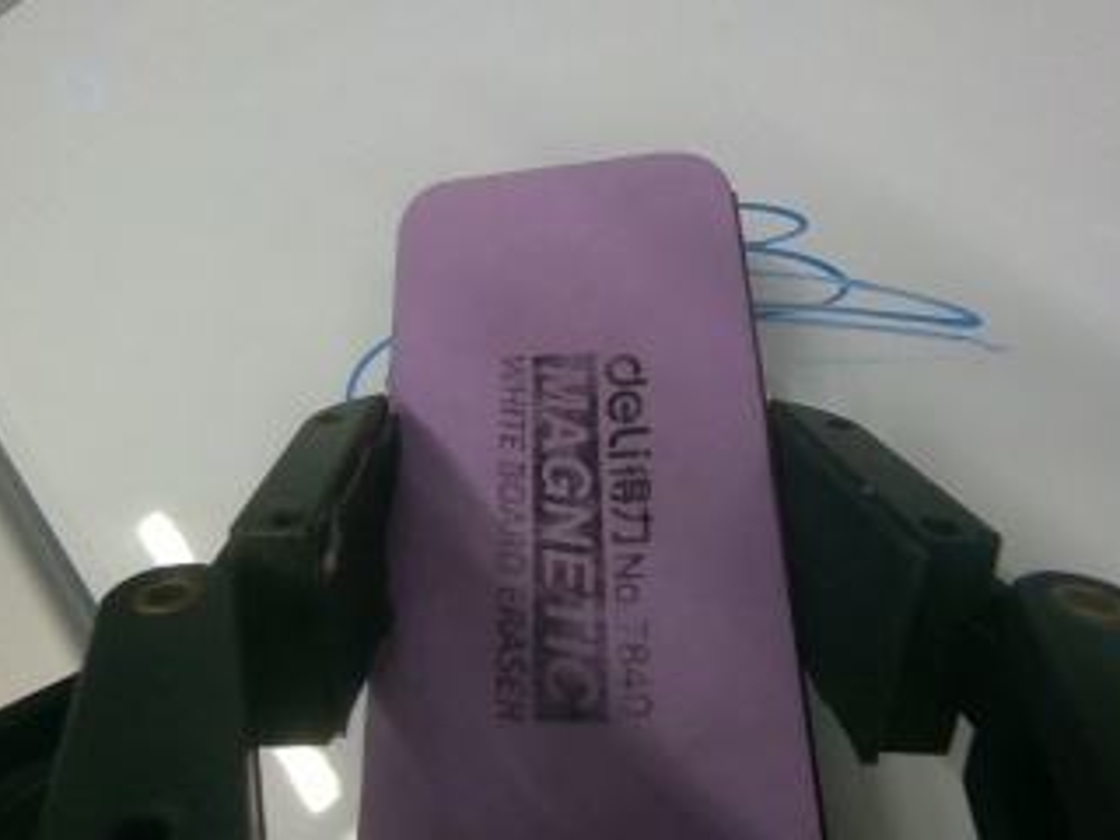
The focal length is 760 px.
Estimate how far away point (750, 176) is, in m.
0.14
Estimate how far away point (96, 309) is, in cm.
16.2
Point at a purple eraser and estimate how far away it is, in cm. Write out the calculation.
Location: (586, 708)
Opposite edges: (397, 497), (771, 497)
Size in the image = 771 − 397 = 374 px
Actual size ≈ 4.3 cm
Depth = focal length × actual size / size in the image = 760 × 4.3 / 374 = 8.7 cm
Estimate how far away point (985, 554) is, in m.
0.07
